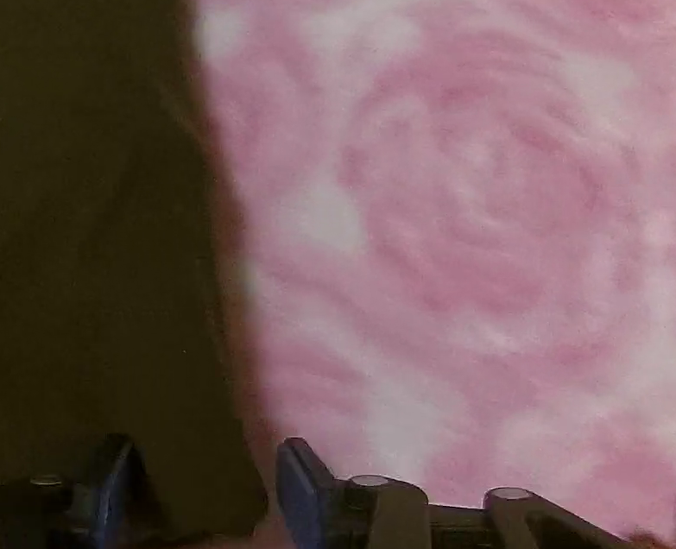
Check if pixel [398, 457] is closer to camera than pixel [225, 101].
Yes

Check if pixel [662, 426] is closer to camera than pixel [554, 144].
Yes

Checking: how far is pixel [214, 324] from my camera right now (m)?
0.161

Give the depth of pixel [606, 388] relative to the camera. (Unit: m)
0.156

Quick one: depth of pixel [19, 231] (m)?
0.162

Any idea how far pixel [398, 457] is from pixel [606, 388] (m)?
0.058

